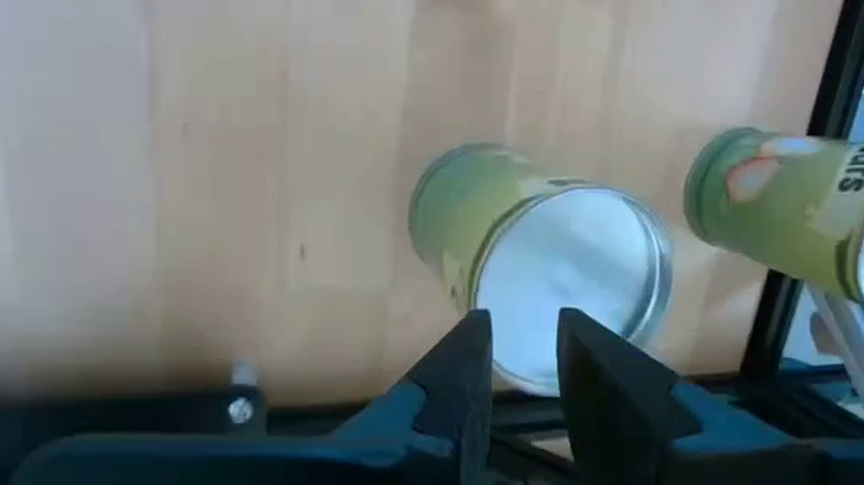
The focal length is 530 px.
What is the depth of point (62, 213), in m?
0.196
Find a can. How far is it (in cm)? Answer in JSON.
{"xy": [539, 242], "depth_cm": 16.3}
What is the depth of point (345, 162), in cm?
22.4
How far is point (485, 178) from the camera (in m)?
0.194
